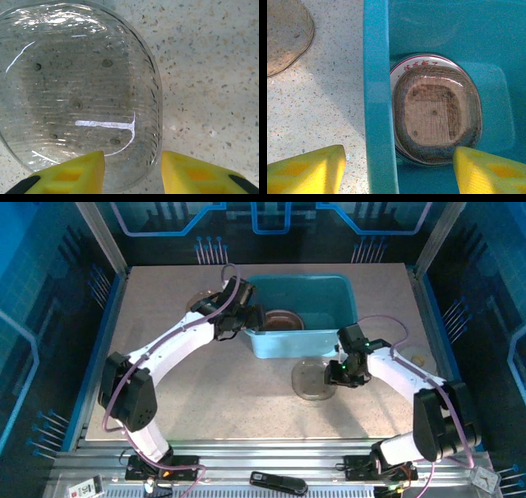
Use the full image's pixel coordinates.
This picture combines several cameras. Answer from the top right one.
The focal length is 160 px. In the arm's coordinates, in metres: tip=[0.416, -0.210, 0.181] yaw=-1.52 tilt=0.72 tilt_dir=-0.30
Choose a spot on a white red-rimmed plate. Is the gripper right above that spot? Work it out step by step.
White red-rimmed plate: pixel (398, 68)
Spot straight below the gripper: (369, 137)
Gap right in the picture ≈ 0.034 m
Gap up in the picture ≈ 0.101 m
Picture right, in the arm's axes = (cos(yaw), sin(yaw)) = (cos(-1.52), sin(-1.52)) = (0.051, -0.999)
Picture up, in the arm's axes = (-sin(yaw), cos(yaw)) = (0.999, 0.051)
Move = gap right × picture right + gap up × picture up = 0.034 × (0.051, -0.999) + 0.101 × (0.999, 0.051) = (0.103, -0.029) m
New position = tip + move = (0.416, -0.210) + (0.103, -0.029) = (0.519, -0.239) m
Distance to move = √(0.103² + (-0.029)²) = 0.107 m
Lined up (within 0.02 m)? 0.107 ≥ 0.02, so no
